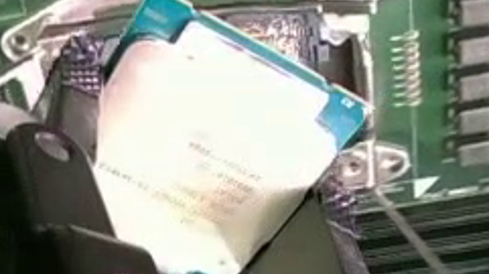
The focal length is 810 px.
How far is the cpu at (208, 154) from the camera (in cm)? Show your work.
Physical span ≈ 4.3 cm
Edge pixels: (100, 92), (297, 206)
Span in pixels = √((297 - 100)² + (206 - 92)²) = 228 px
Depth = focal length · physical span / span in pixels = 810 · 4.3 / 228 = 15.3 cm
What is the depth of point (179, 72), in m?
0.136
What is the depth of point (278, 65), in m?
0.140
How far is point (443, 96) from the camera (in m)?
0.217
